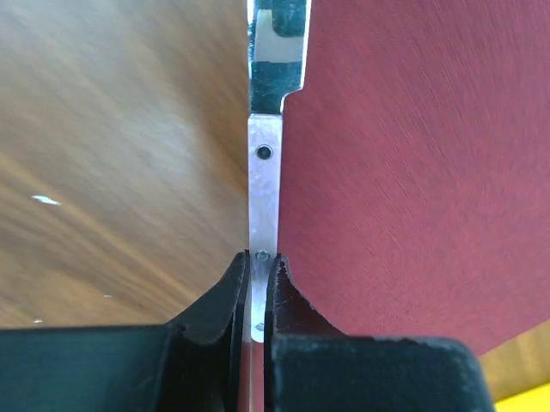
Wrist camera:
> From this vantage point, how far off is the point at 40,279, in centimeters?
Somewhere near 18.5 cm.
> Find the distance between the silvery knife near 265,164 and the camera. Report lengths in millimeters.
Somewhere near 120 mm.
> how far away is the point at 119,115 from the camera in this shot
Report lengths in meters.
About 0.147 m.
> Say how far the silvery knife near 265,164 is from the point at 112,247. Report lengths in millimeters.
roughly 111 mm
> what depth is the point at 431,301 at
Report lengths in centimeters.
That's 23.3 cm.
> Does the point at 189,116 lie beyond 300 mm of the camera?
nope
